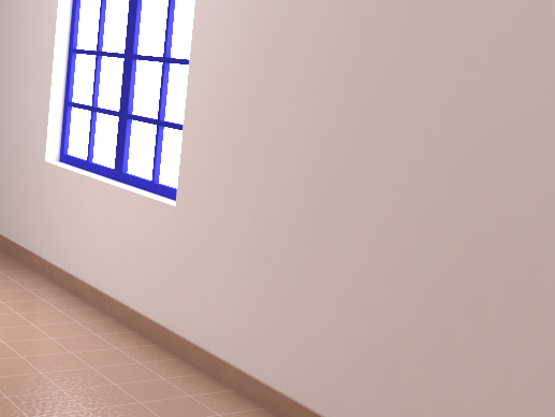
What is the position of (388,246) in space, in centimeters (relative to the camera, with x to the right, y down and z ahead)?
(40, 14, 347)

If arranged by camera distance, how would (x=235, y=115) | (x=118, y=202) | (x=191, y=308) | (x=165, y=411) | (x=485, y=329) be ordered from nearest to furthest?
(x=485, y=329) < (x=165, y=411) < (x=235, y=115) < (x=191, y=308) < (x=118, y=202)

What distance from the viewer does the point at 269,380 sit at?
408 centimetres

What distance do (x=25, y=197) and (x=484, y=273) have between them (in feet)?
13.4

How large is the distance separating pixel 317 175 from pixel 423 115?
2.10ft

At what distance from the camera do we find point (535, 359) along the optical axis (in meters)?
2.92

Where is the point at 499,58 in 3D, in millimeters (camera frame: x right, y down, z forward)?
(718, -483, 3033)

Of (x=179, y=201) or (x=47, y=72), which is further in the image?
(x=47, y=72)

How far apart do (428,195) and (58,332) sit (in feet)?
7.82

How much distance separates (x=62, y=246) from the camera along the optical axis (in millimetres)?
5887

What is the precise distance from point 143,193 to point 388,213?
1.96 meters

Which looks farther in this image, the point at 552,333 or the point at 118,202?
the point at 118,202

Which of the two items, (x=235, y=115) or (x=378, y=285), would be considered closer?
(x=378, y=285)

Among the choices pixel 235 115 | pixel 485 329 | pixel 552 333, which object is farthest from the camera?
pixel 235 115

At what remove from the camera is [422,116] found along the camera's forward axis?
10.9 feet

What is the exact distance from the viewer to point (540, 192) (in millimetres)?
2901

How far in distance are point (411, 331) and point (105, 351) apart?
1.85 m

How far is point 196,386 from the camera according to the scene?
4285 mm

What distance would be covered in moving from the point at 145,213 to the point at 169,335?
0.67 meters

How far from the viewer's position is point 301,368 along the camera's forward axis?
3899 millimetres

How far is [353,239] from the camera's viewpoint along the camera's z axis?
3629 millimetres

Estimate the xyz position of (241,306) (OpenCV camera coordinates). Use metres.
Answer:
(-0.16, 0.44, 4.26)

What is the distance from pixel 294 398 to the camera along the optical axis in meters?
3.93
